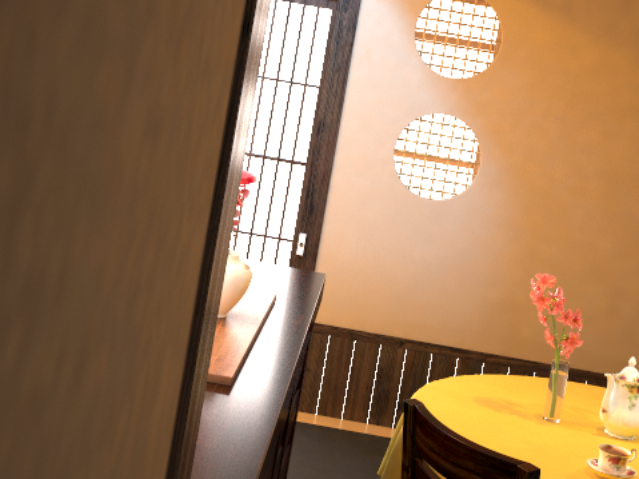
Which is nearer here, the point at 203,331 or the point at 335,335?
the point at 203,331

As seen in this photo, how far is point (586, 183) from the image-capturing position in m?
5.66

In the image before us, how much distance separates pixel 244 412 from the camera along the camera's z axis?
2.47 metres

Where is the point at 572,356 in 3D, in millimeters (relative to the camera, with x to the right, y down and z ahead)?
(1226, 563, 5778)

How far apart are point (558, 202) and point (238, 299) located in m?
2.89

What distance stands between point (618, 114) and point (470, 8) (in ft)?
36.0

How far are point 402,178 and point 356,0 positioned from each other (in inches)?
429

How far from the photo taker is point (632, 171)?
5.64 metres

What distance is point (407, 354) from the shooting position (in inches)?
229

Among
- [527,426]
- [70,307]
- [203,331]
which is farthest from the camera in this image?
[527,426]

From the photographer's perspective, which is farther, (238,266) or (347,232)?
(347,232)

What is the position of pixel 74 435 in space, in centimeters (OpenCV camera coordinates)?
(-22, 18, 112)

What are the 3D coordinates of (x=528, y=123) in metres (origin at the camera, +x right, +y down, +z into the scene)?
(1.01, -0.56, 5.63)

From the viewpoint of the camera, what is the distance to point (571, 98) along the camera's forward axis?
560cm

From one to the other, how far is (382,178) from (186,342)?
4.01 metres

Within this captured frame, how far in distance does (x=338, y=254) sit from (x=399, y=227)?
325mm

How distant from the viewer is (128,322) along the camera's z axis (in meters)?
1.28

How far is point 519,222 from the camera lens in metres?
5.70

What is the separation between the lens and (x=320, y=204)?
18.8ft

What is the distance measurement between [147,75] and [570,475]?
2490mm

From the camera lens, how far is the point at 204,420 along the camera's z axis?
7.80ft

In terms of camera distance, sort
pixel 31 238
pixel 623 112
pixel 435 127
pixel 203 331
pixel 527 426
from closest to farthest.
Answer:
pixel 31 238
pixel 203 331
pixel 527 426
pixel 623 112
pixel 435 127

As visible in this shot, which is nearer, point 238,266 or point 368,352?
point 238,266
